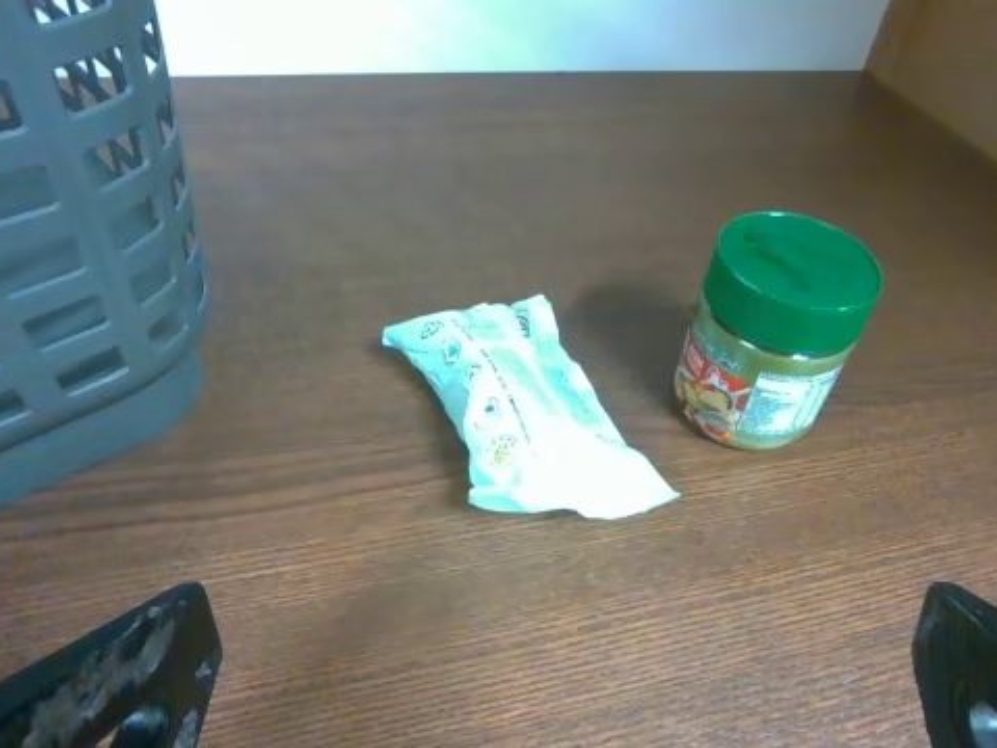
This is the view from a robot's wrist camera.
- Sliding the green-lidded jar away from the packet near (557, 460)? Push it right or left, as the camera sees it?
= right
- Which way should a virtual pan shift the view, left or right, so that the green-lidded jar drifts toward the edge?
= left
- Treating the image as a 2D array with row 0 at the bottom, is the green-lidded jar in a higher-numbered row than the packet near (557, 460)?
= yes
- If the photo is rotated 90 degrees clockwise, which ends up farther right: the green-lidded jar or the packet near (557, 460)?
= the green-lidded jar
